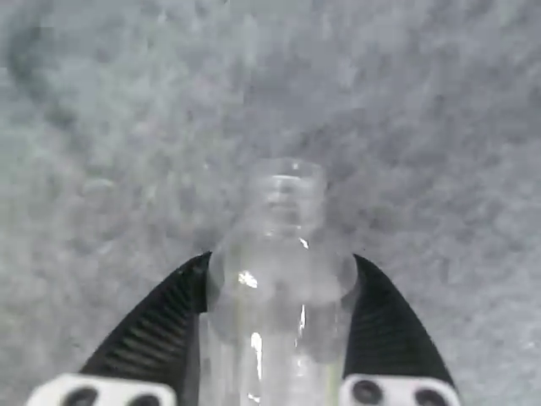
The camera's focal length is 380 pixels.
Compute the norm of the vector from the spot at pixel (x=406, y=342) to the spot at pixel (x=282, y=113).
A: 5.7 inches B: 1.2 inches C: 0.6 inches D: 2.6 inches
D
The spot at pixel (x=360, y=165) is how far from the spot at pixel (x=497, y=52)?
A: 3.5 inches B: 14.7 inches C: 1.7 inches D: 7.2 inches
C
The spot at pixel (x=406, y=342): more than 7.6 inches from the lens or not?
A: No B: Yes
A
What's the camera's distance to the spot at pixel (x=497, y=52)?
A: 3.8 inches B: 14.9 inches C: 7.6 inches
A
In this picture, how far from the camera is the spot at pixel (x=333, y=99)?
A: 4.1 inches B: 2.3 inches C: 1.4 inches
A
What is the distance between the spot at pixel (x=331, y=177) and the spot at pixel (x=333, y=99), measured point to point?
0.9 inches.
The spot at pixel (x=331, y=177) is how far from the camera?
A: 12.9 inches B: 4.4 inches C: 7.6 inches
B
